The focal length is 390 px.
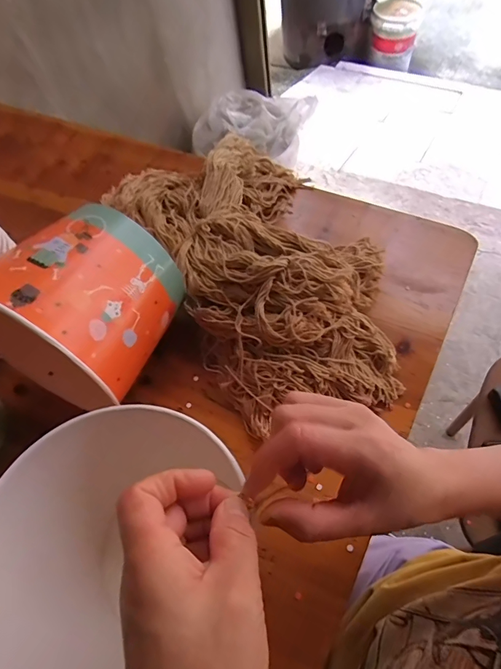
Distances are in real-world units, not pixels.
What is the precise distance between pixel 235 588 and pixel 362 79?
2.75m

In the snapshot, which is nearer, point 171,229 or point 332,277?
point 332,277

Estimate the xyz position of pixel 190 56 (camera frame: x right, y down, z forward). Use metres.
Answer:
(-0.155, -0.755, 1.172)

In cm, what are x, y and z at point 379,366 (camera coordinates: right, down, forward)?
(13.0, 3.3, 37.6)

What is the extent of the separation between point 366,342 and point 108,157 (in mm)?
492

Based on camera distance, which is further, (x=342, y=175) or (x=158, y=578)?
(x=342, y=175)

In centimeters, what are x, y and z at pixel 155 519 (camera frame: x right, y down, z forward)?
(-4.3, 8.6, 17.6)

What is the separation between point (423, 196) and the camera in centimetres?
147.6

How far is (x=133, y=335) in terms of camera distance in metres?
0.34

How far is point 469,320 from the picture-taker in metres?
1.17

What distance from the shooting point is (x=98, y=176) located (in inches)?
24.13

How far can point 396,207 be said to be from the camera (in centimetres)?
149.3

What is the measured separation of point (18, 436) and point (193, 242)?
0.28 metres

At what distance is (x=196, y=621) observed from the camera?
0.14 metres

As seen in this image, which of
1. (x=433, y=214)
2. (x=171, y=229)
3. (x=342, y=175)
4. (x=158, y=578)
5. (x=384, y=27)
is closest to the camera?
(x=158, y=578)

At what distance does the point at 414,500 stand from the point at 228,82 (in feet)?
4.59

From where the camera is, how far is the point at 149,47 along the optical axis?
1061mm

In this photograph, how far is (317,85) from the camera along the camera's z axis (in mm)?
2301

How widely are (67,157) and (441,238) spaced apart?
1.834 ft

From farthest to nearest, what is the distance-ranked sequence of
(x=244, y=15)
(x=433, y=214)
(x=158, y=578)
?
1. (x=433, y=214)
2. (x=244, y=15)
3. (x=158, y=578)

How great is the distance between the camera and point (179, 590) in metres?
0.15

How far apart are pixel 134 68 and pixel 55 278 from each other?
94.5cm

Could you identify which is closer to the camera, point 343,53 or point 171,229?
point 171,229
